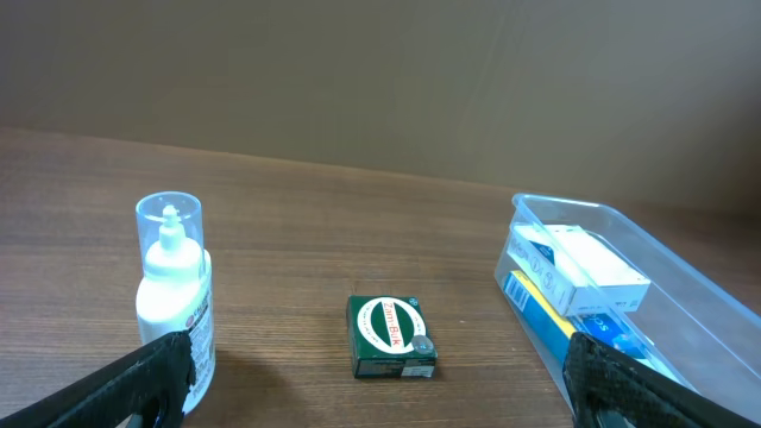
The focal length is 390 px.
Let me know the depth of the container near (696,328). I need it in cm.
=> 32.4 centimetres
With the gripper opened to 10 centimetres, will the green box near (389,340) fit between the fingers? Write 1 for yes and 0 for no.
=> 1
Which has the larger depth value, the green box near (389,340) or the bottle near (173,301)?
=> the green box
